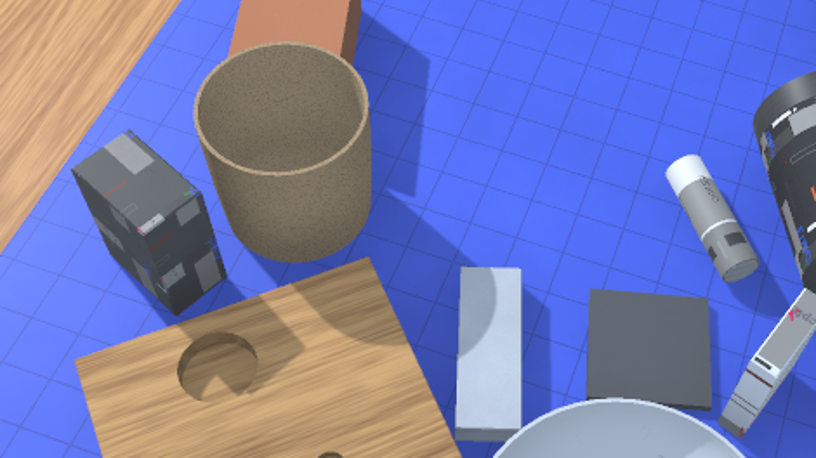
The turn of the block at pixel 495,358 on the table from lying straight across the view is 87°.
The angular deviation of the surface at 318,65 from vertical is 0°.
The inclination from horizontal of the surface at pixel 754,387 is 90°.
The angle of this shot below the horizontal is 57°.
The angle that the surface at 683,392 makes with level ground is 0°.
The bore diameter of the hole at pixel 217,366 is 0.036 meters.
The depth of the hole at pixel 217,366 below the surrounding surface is 0.011 meters.
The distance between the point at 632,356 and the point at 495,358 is 0.069 meters.
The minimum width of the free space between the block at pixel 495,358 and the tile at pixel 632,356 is 0.032 meters.
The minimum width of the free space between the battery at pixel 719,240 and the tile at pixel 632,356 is 0.013 meters.
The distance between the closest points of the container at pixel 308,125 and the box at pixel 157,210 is 0.016 meters.
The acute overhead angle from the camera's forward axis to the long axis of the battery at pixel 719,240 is 16°.
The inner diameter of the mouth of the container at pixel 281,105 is 0.077 meters.
